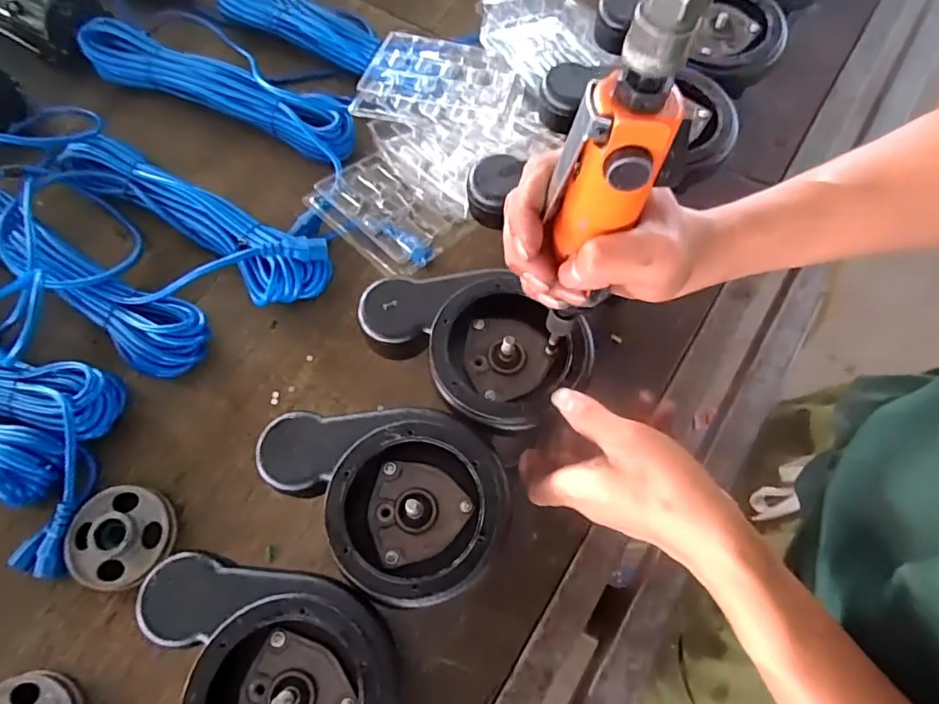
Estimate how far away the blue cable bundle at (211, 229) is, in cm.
62.0
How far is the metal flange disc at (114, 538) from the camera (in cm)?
50.8
